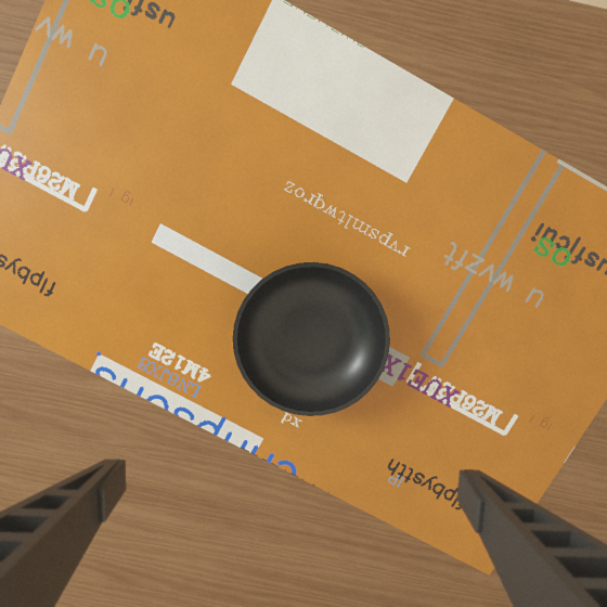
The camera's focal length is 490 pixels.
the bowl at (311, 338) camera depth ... 34 cm.
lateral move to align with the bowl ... 1 cm to the right.
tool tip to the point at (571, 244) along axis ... 20 cm.
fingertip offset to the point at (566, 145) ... 18 cm to the right / 12 cm up / 20 cm forward.
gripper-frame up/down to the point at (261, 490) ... 12 cm down.
